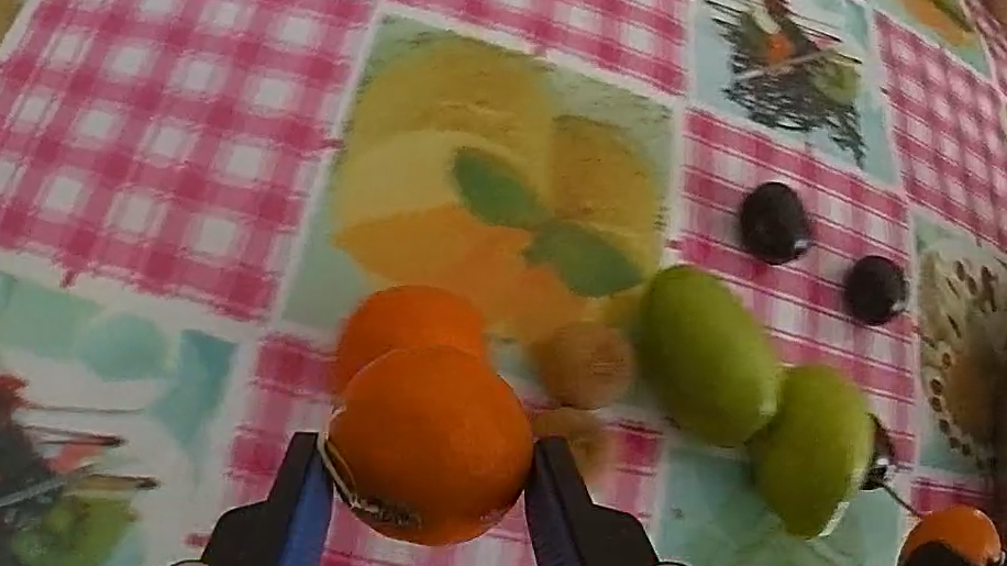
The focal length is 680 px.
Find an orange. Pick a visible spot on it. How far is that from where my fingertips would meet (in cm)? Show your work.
Where the fingertips would meet: at (420, 449), depth ≈ 13.1 cm
Orange: at (430, 434), depth ≈ 10.2 cm
Forward = object depth - fingertip depth = 10.2 - 13.1 = -2.9 cm
Right of the fingertips ≈ 0.2 cm
Down from the fingertips ≈ -1.0 cm
Distance = √(forward² + right² + down²) = √((-2.9)² + 0.2² + (-1.0)²) = 3.1 cm
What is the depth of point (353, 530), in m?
0.169
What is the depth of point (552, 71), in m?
0.228
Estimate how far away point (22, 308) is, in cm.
17.1
